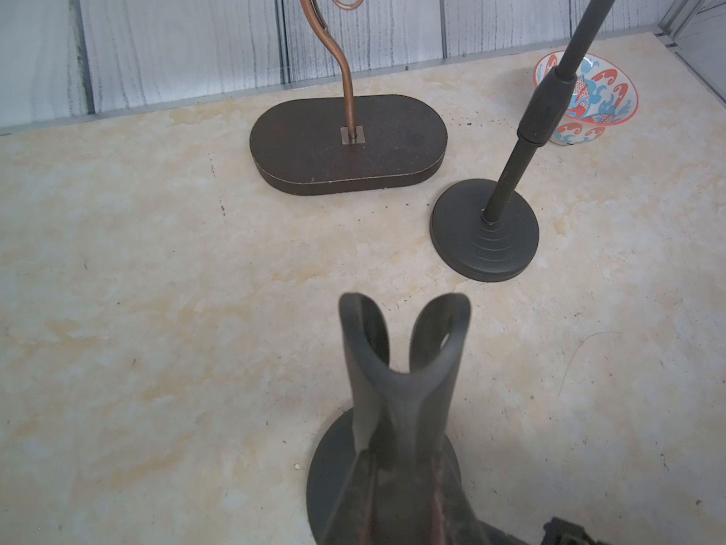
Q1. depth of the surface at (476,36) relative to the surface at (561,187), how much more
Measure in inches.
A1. 4.5 in

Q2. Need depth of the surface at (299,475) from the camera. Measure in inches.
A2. 8.9 in

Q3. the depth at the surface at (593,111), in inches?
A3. 14.5 in

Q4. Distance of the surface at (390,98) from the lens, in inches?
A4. 14.8 in

